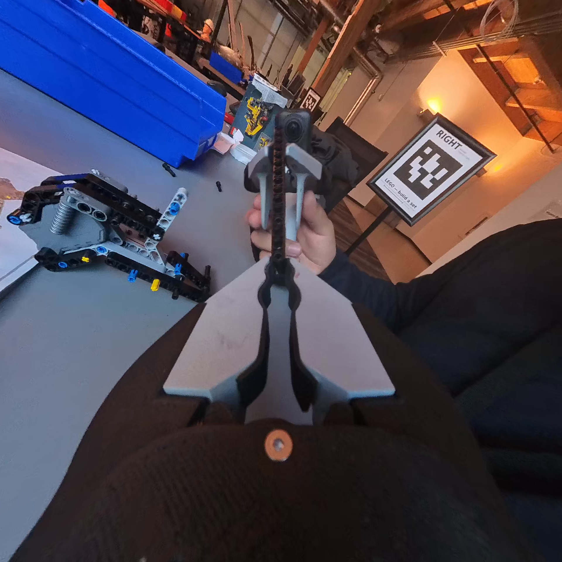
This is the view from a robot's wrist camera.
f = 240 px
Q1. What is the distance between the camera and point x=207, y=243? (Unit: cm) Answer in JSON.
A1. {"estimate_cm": 28.2}

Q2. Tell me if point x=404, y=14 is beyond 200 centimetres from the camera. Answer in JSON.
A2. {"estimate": true}

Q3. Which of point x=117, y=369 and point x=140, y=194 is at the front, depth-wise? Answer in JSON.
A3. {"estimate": "point x=117, y=369"}

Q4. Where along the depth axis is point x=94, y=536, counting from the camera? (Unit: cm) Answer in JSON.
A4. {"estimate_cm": 3.9}

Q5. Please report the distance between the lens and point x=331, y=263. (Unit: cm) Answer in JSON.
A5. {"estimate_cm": 31.0}

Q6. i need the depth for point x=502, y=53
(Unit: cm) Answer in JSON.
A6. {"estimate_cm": 363.0}

